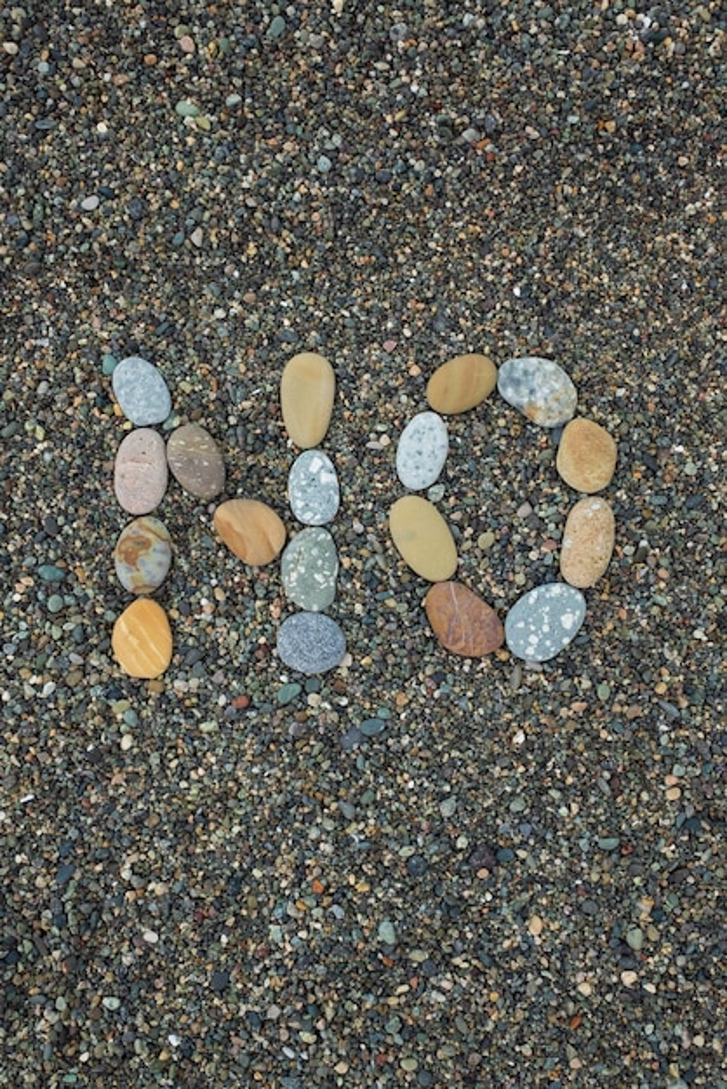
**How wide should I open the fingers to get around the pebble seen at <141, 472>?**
0.030 metres.

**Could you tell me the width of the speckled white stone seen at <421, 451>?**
0.027 metres.

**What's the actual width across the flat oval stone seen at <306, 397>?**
0.029 metres.

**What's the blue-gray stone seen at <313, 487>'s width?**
0.028 metres.

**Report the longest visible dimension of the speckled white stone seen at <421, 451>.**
0.045 metres.

